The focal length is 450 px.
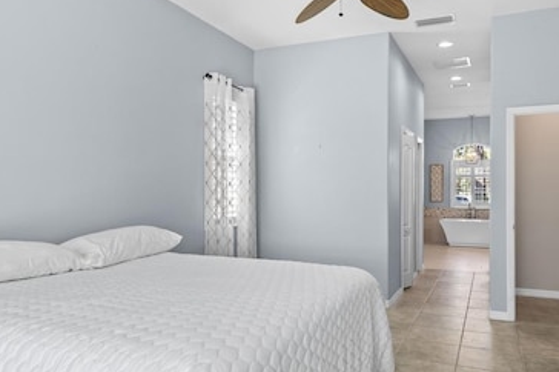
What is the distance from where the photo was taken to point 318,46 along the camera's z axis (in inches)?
198

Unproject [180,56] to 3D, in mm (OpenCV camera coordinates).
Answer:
(-888, -1168, 4110)

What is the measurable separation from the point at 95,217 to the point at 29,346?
1.77 m

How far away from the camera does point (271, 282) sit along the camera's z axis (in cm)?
246

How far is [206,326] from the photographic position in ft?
5.46

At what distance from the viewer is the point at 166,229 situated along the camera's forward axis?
3.83 m

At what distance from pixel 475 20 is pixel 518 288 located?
313 centimetres

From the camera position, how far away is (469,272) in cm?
662

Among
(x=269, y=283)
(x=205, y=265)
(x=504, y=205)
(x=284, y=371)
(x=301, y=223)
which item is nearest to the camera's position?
(x=284, y=371)

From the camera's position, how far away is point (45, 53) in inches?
114

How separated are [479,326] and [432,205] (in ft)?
23.2

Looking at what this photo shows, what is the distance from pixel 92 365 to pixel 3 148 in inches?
70.3

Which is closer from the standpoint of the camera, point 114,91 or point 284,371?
point 284,371

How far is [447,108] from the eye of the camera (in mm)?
9316

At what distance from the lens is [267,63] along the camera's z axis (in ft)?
17.3

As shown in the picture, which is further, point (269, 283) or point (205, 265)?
point (205, 265)

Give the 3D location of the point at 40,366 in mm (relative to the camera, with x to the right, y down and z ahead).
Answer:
(-778, 590, 1495)

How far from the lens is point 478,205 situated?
10.6 meters

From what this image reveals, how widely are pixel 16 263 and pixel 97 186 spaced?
3.30 feet

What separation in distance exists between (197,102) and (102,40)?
1.14 m

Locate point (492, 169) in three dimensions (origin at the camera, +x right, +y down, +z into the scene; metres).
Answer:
(2.07, -0.16, 4.37)

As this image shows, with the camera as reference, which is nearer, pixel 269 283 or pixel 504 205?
pixel 269 283

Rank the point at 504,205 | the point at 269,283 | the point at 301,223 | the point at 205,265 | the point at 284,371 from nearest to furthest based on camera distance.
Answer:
the point at 284,371 < the point at 269,283 < the point at 205,265 < the point at 504,205 < the point at 301,223
